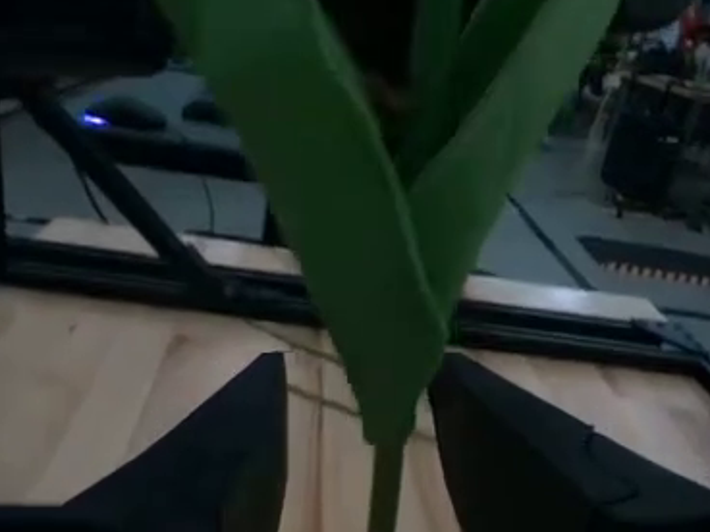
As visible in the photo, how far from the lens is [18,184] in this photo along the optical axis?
0.669 metres

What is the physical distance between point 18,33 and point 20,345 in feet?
1.499

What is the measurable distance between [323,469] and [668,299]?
290.0 cm

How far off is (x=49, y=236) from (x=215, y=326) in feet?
0.790

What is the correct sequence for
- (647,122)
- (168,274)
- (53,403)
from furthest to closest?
(647,122) > (168,274) > (53,403)

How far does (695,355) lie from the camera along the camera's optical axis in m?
0.668

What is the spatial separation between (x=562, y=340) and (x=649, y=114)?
4.180m

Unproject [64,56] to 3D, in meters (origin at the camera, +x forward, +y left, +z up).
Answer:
(0.115, 0.055, 0.040)

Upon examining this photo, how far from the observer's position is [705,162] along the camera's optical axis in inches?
171.73

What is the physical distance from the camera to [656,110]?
4301mm

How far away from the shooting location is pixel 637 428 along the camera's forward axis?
1.838ft

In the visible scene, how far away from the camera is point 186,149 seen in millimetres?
920

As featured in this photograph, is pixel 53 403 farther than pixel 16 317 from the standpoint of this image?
No

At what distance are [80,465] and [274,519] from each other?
1.205ft

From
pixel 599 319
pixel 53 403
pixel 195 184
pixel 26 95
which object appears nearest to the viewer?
pixel 53 403

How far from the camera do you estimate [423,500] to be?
1.416 feet

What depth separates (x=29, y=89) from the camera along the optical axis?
0.523 metres

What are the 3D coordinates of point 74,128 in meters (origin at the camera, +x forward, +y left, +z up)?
(0.541, 0.250, 0.122)

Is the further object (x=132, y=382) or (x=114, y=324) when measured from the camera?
(x=114, y=324)

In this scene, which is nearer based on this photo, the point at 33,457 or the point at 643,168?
the point at 33,457

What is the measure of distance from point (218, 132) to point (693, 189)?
4187 millimetres

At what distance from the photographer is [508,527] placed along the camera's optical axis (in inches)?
3.08

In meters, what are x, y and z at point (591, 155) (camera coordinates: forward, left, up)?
(5.197, -1.875, 0.886)
